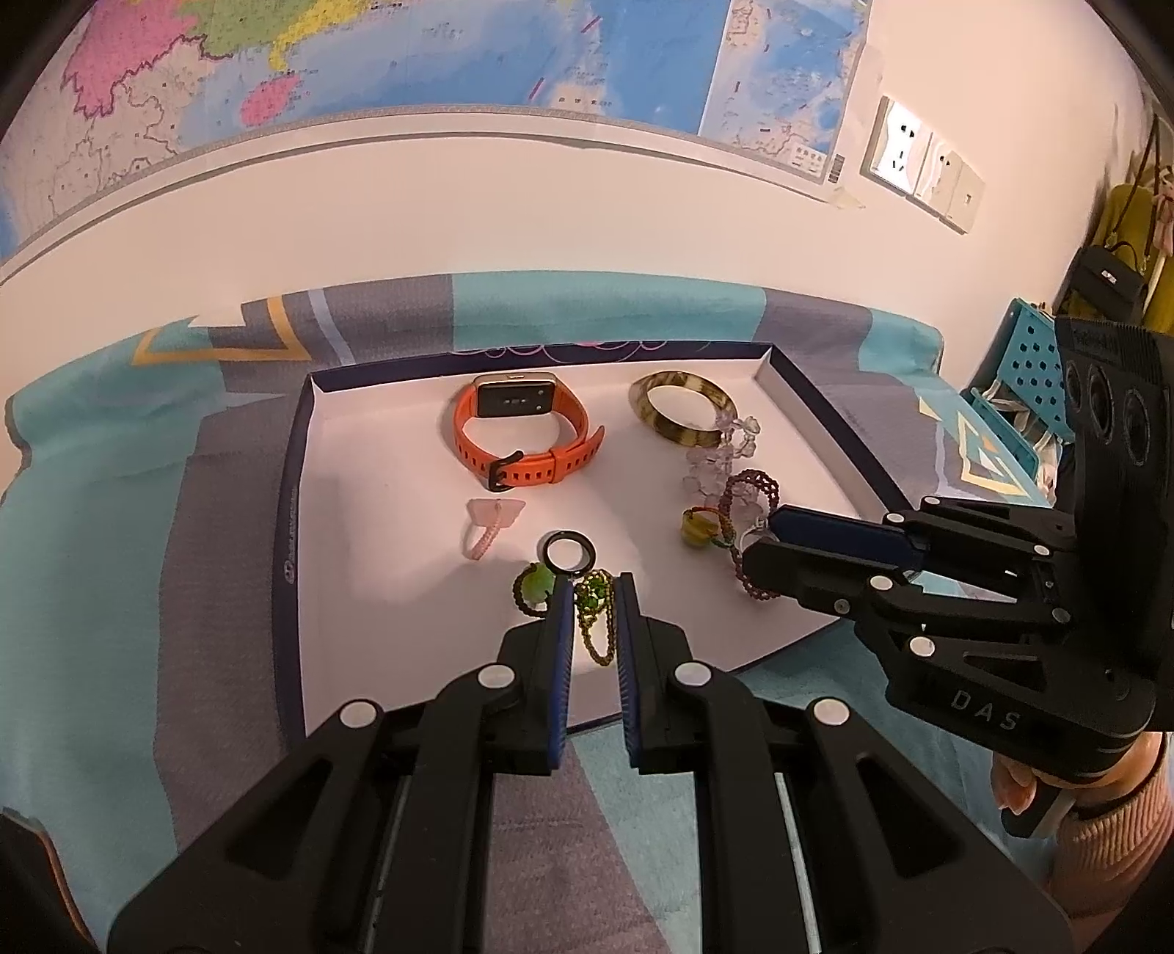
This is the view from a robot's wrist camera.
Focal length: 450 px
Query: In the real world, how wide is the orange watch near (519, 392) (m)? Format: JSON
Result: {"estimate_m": 0.067}
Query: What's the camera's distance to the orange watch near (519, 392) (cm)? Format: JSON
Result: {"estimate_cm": 22.6}
